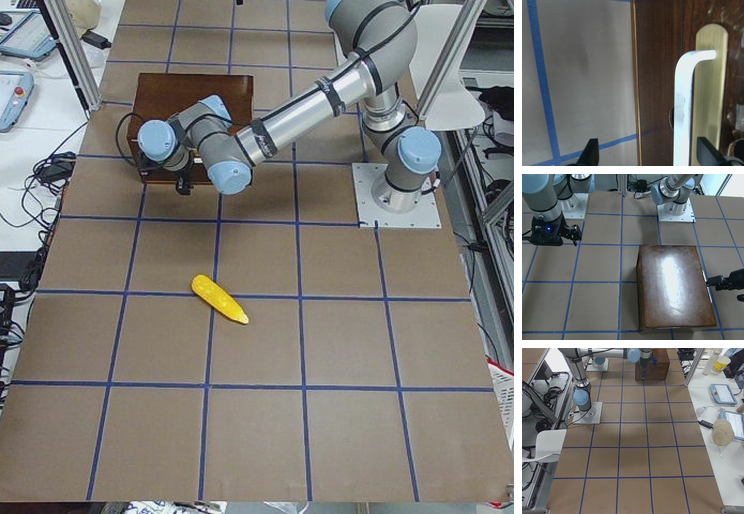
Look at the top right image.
Q: How far should the hand move laterally to line up with the white handle at (x=683, y=104) in mm? Positive means left.
A: -27
Q: distance from camera to the white handle at (x=683, y=104) in mm?
A: 126
Q: Robot, how far up or down in your own frame do you need to shift to line up with the white handle at (x=683, y=104) in mm? Use signs: + is down.
A: -45
